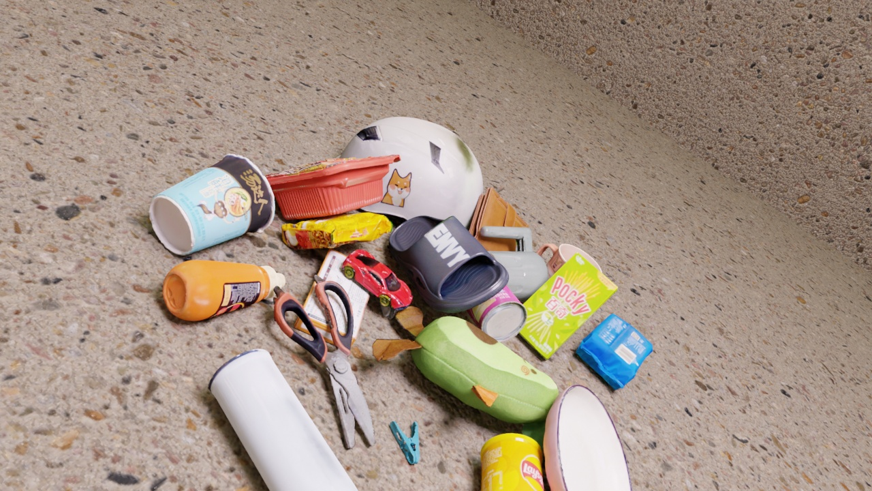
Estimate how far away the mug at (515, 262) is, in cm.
101.5
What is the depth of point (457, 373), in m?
0.74
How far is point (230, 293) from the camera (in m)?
0.69
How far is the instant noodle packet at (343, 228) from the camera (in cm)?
89.2
